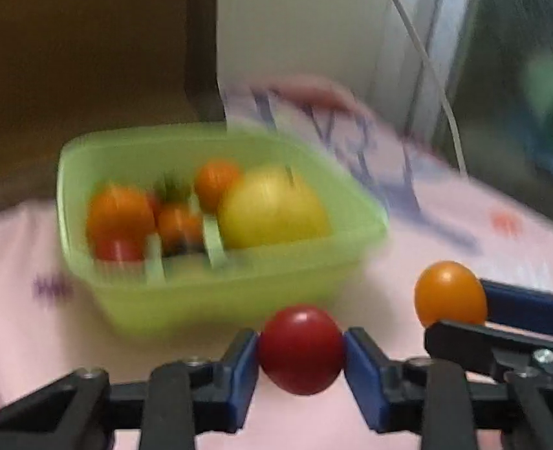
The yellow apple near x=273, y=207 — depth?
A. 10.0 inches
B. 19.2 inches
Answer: A
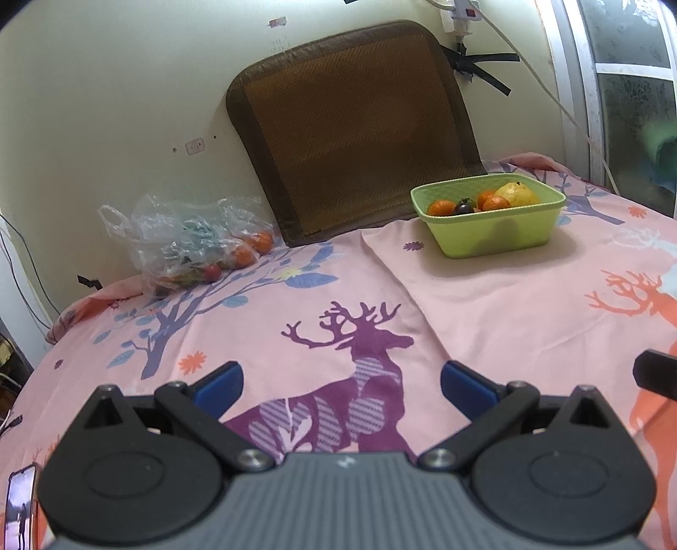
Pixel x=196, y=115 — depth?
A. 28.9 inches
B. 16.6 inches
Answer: B
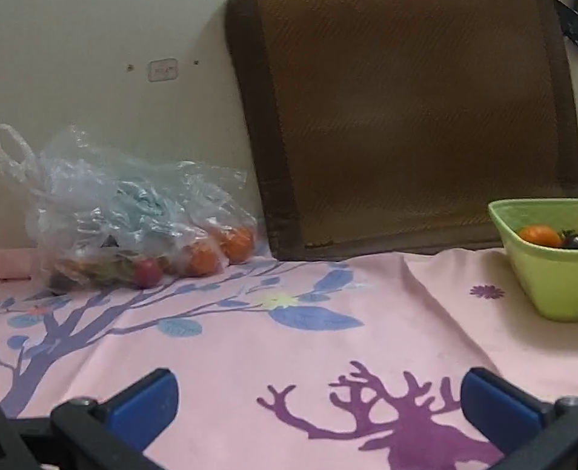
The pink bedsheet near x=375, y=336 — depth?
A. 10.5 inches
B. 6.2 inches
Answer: A
